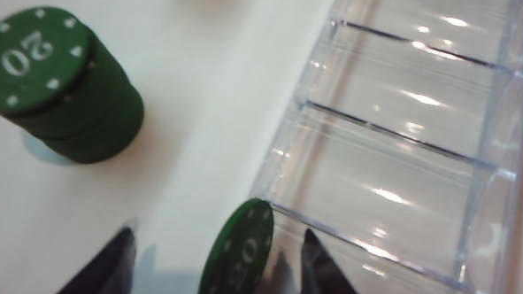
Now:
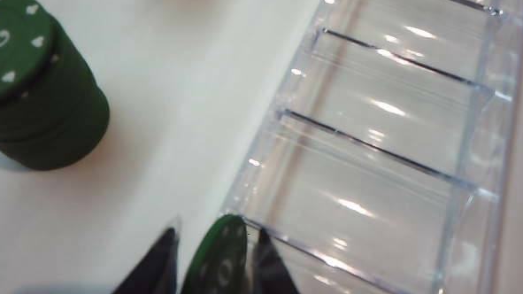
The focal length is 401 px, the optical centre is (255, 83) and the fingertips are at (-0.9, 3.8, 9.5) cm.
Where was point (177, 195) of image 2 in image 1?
[208, 183]
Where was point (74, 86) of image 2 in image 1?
[110, 88]
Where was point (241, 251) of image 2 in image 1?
[267, 233]
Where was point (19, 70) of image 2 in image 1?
[61, 77]
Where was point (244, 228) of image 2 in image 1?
[271, 212]
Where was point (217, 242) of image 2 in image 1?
[242, 222]
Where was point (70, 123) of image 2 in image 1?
[108, 121]
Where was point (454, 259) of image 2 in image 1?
[476, 237]
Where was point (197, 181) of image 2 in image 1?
[226, 170]
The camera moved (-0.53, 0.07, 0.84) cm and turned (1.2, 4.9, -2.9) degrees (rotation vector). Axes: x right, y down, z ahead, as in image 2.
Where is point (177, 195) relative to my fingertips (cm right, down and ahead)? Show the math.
In image 1: (208, 183)
Lens distortion: small
Corrected for the turn = (208, 183) rotated by (-1.2, -4.9, 2.9) degrees = (167, 190)
Parallax in x = 167 - 177 = -10 px
Pixels from centre = 167 - 255 = -88 px
Depth = (focal length * move right - pixels from centre * move ahead) / parallax = (401 * (-0.53) - (-88) * 0.84) / (-10) = (-212.53 - (-73.92)) / (-10) = -138.61 / (-10) = 13.9 cm
Right of the camera = (x - centre x) * depth / focal length = (177 - 255) * 13.9 / 401 = -2.7 cm
Down from the camera = (y - centre y) * depth / focal length = (195 - 83) * 13.9 / 401 = 3.9 cm
Offset = (right, down, depth) - fingertips = (-2.7, 3.9, 13.9) - (-0.9, 3.8, 9.5) = (-1.8, 0.1, 4.4) cm
Between the fingers? no
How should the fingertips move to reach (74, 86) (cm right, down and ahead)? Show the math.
In image 1: (110, 88)
Lens distortion: small
Corrected for the turn = (110, 88) rotated by (-1.2, -4.9, 2.9) degrees = (70, 88)
Parallax in x = 70 - 74 = -4 px, too small to triangulate
Estimated depth: about 12.5 cm
Right of the camera = (x - centre x) * depth / focal length = (74 - 255) * 12.5 / 401 = -5.6 cm
Down from the camera = (y - centre y) * depth / focal length = (86 - 83) * 12.5 / 401 = 0.1 cm
Offset = (right, down, depth) - fingertips = (-5.6, 0.1, 12.5) - (-0.9, 3.8, 9.5) = (-4.7, -3.7, 3.0) cm
Between the fingers? no
